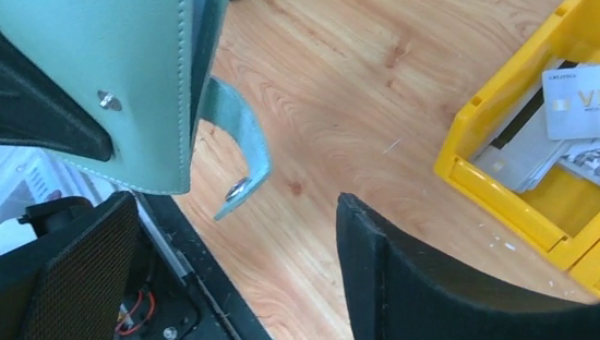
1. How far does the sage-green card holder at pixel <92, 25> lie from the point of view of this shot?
approximately 12 cm
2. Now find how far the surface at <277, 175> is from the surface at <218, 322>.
approximately 16 cm
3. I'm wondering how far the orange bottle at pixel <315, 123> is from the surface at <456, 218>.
This image doesn't seem to have an orange bottle in it.
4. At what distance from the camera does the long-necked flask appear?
The camera can't see the long-necked flask from here.
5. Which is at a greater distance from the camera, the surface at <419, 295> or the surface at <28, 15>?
the surface at <28, 15>
